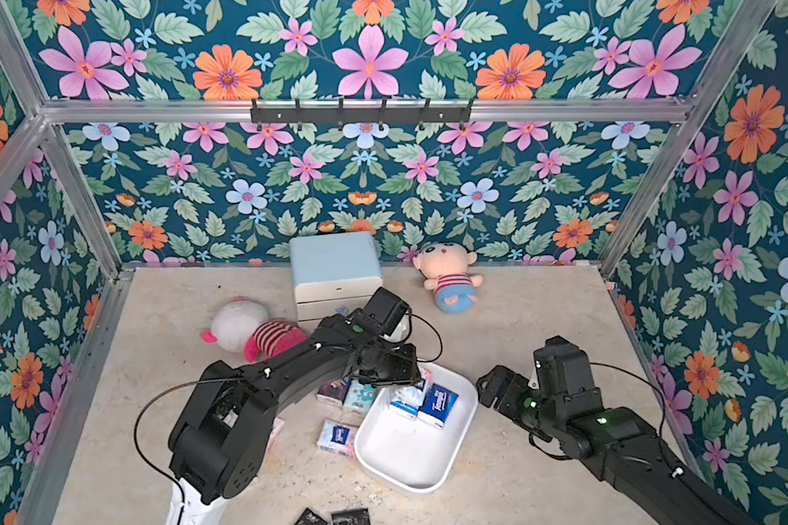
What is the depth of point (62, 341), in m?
1.08
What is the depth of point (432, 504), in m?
0.87
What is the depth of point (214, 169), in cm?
106.8
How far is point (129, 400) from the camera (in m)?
1.01
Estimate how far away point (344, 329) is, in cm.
72.7
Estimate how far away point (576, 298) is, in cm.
118.2
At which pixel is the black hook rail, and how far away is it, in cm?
(298, 115), 93.9 cm
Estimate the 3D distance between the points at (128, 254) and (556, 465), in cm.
103.9
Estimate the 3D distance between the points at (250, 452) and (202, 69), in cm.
68.7
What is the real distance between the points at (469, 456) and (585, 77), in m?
0.71
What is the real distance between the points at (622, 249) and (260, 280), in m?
0.84
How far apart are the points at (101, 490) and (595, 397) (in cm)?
80.0
